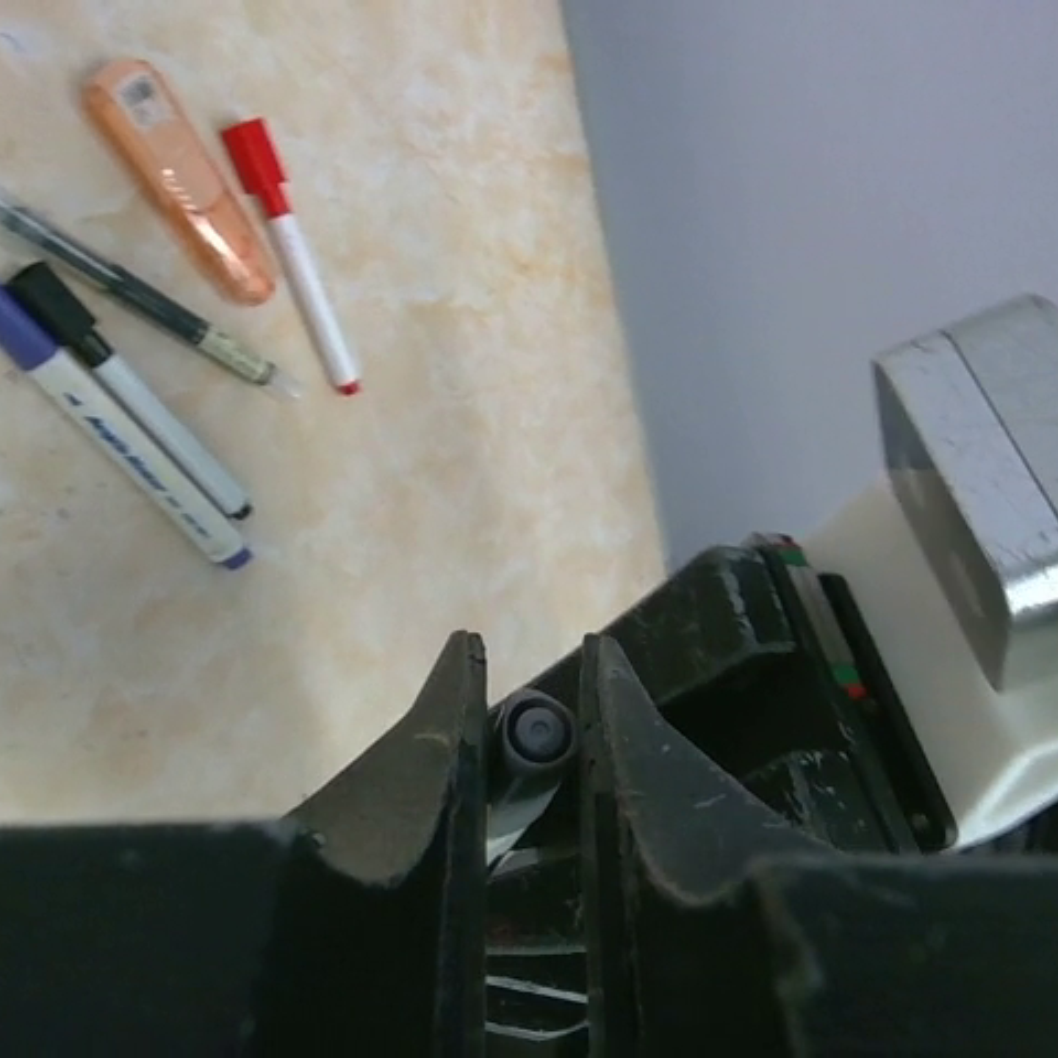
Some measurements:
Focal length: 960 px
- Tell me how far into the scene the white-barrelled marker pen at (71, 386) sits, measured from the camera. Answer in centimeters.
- 28.5 centimeters.
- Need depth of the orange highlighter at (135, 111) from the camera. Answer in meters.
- 0.298 meters.
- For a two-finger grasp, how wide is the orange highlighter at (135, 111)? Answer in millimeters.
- 24 millimeters.
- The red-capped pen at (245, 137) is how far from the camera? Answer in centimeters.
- 33.4 centimeters.
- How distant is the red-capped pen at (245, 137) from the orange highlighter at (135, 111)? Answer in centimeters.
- 4.4 centimeters.
